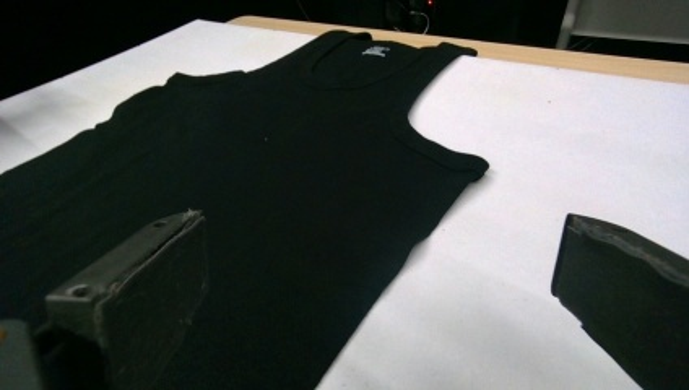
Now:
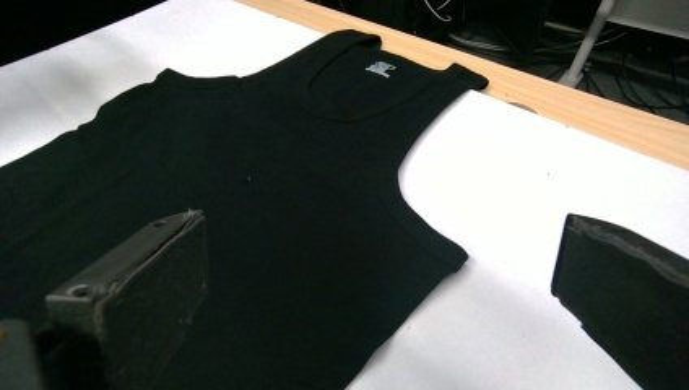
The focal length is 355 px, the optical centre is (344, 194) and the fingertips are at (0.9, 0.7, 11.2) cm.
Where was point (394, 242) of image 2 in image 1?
[414, 165]
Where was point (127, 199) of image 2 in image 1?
[148, 170]
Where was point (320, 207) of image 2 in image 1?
[338, 149]
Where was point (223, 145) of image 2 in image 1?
[237, 119]
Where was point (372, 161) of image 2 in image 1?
[382, 112]
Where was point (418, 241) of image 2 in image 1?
[437, 161]
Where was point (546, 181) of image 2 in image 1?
[548, 106]
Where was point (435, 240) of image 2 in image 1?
[453, 157]
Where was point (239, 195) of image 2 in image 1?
[258, 152]
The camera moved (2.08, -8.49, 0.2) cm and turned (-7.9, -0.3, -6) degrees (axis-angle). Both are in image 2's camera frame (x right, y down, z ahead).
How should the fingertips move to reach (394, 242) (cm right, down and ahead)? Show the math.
In image 1: (414, 165)
Lens distortion: small
With the camera's turn undone = (414, 165) rotated by (7.9, 0.3, 6) degrees = (423, 123)
Shift in y = 123 - 242 = -119 px
Pixels from centre = 123 - 194 = -71 px
Depth = (focal length * move down - pixels from centre * move ahead) / shift = (355 * (-8.49) - (-71) * 0.2) / (-119) = (-3013.95 - (-14.2)) / (-119) = -2999.75 / (-119) = 25.2 cm
Right of the camera = (x - centre x) * depth / focal length = (394 - 344) * 25.2 / 355 = 3.5 cm
Down from the camera = (y - centre y) * depth / focal length = (242 - 194) * 25.2 / 355 = 3.4 cm
From the fingertips = (right, down, depth) - fingertips = (3.5, 3.4, 25.2) - (0.9, 0.7, 11.2) = (2.6, 2.7, 14.0) cm
If I closed now, would that point be between the fingertips? no
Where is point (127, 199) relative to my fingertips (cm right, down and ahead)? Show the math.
In image 1: (148, 170)
Lens distortion: small
With the camera's turn undone = (148, 170) rotated by (7.9, 0.3, 6) degrees = (152, 99)
Shift in y = 99 - 199 = -100 px
Pixels from centre = 99 - 194 = -95 px
Depth = (focal length * move down - pixels from centre * move ahead) / shift = (355 * (-8.49) - (-95) * 0.2) / (-100) = (-3013.95 - (-19)) / (-100) = -2994.95 / (-100) = 29.9 cm
Right of the camera = (x - centre x) * depth / focal length = (127 - 344) * 29.9 / 355 = -18.3 cm
Down from the camera = (y - centre y) * depth / focal length = (199 - 194) * 29.9 / 355 = 0.4 cm
From the fingertips = (right, down, depth) - fingertips = (-18.3, 0.4, 29.9) - (0.9, 0.7, 11.2) = (-19.2, -0.3, 18.7) cm
If I closed now, would that point be between the fingertips? no
